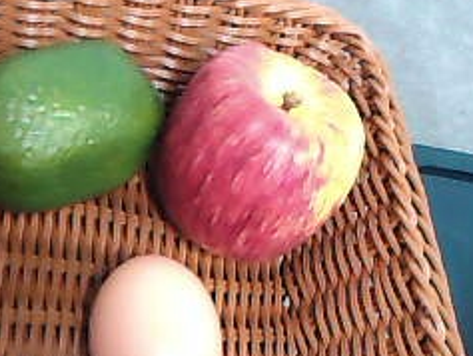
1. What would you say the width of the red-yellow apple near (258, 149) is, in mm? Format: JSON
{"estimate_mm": 68}
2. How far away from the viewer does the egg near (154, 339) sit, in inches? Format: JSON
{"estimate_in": 11.1}
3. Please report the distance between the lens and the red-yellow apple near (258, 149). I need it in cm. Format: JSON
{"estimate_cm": 29.9}
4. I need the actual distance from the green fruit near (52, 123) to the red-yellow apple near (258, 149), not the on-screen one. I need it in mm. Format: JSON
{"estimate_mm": 68}
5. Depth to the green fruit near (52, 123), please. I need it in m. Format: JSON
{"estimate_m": 0.291}
